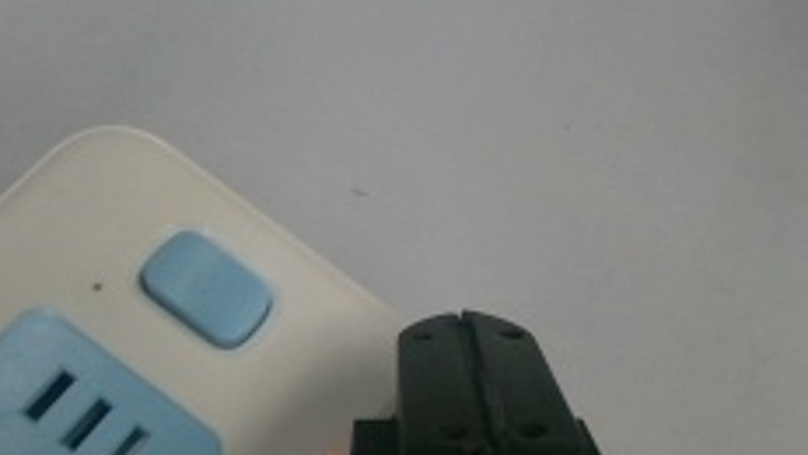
Operator: After a top-bottom mirror of this image, would the blue switch sit in the left or right half?
(a) left
(b) right
Robot: a
Operator: If the blue switch were pushed to the right in the image, would it end up nearer the photo's centre?
(a) no
(b) yes
Robot: b
